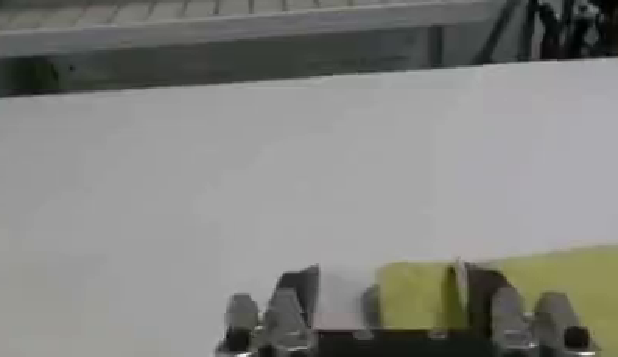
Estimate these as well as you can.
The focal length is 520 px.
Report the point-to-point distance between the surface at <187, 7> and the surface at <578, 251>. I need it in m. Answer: 0.828 m
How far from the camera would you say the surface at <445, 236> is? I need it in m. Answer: 0.251 m
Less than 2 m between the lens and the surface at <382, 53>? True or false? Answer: true
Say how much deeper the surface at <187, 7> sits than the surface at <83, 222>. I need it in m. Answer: 0.626 m
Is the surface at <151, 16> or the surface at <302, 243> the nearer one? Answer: the surface at <302, 243>
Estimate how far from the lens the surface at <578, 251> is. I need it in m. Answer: 0.233 m
